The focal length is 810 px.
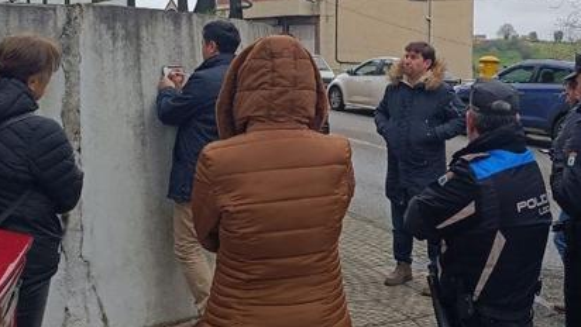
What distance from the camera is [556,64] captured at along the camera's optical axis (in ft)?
52.5

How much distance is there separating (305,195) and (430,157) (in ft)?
11.2

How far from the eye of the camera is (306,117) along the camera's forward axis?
8.67 ft

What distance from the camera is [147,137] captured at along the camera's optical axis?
5.07 meters

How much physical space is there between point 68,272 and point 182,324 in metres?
0.82

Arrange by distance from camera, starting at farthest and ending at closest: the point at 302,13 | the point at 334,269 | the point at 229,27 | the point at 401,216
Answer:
the point at 302,13, the point at 401,216, the point at 229,27, the point at 334,269

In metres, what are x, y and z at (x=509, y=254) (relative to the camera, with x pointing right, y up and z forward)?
(0.81, -0.34, 2.95)

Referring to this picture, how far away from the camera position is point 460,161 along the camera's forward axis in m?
3.01

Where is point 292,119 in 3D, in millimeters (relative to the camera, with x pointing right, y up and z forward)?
(9, 142, 2596)

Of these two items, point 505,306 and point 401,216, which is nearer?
point 505,306

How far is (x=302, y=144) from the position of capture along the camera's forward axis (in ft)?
8.40

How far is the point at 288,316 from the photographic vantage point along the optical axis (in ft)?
8.39

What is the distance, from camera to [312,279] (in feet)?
8.55

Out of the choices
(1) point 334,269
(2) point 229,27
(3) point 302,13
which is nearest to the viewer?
(1) point 334,269

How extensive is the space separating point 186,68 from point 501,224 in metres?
2.96

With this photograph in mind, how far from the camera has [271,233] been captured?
252 cm

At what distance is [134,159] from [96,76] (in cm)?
54

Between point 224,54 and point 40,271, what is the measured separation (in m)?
1.84

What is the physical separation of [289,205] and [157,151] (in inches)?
107

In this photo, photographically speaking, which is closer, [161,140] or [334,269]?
[334,269]

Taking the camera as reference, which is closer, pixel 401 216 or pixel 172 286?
pixel 172 286

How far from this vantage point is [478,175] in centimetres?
292

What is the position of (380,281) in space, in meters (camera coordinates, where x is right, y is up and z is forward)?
(0.70, -0.92, 6.35)
